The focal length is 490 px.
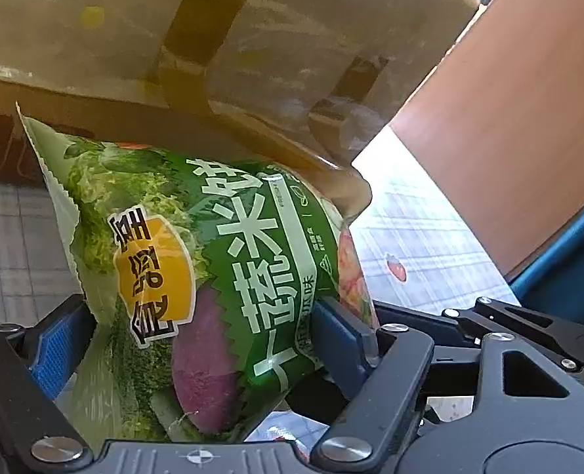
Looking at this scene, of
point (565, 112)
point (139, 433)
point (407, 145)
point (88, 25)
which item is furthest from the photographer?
point (407, 145)

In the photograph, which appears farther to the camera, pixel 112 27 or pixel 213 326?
pixel 112 27

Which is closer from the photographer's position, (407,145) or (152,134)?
(152,134)

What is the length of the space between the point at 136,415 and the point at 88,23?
0.156 m

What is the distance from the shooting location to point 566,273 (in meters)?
0.562

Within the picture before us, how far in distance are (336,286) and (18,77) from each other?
0.527 ft

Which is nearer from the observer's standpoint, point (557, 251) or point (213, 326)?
point (213, 326)

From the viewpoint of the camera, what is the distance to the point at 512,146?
61.2cm

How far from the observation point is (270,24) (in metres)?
0.221

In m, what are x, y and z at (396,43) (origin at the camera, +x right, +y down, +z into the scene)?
(0.065, -0.111, 0.270)

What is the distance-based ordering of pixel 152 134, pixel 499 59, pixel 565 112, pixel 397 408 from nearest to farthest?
pixel 397 408 < pixel 152 134 < pixel 565 112 < pixel 499 59

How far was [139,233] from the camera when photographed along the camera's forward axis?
0.131 meters

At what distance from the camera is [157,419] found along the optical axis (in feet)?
0.408

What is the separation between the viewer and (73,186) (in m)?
0.140

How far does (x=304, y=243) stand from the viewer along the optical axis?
0.502ft

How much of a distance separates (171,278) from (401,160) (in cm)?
53.7

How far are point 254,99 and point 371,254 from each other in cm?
21.4

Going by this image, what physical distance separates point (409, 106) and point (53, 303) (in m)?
0.641

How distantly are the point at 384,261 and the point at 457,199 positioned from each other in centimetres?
29.1

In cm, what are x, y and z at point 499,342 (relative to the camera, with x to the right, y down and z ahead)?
(4.6, 2.3, 9.9)

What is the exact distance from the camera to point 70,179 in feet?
0.461

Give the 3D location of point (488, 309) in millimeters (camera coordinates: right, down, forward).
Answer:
(98, 37, 227)

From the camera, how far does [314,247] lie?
0.155 m
